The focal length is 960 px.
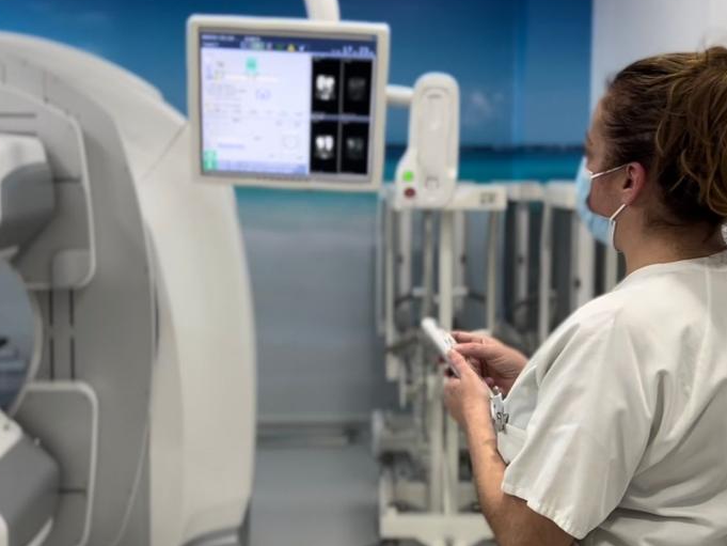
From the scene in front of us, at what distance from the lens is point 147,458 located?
2574 millimetres

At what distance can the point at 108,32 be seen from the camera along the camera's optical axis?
4.44m

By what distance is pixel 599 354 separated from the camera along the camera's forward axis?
105 cm

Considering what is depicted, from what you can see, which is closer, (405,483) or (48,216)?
(48,216)

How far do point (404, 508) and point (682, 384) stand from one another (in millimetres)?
2236

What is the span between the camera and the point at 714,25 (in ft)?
7.89

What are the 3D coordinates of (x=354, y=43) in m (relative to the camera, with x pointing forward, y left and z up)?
(2.25, 0.02, 0.54)

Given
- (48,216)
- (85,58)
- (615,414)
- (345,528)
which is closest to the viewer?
(615,414)

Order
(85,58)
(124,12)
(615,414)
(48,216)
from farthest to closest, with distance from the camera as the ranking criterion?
(124,12)
(85,58)
(48,216)
(615,414)

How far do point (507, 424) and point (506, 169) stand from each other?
3537 mm

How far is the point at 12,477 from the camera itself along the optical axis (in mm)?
2130

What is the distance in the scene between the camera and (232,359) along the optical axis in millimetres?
2673

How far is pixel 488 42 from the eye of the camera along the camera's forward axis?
14.8 ft

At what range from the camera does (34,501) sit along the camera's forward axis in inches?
85.3

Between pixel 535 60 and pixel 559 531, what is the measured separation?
3.67 meters

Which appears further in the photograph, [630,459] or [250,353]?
[250,353]

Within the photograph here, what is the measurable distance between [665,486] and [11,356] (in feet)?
10.8

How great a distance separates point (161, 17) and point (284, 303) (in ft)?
4.76

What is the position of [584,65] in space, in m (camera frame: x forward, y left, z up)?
(4.48, -1.03, 0.96)

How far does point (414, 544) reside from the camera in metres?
3.26

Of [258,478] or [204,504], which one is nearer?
[204,504]

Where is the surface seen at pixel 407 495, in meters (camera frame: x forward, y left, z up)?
(3.15, -0.14, -0.73)

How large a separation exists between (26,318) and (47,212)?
7.71 ft
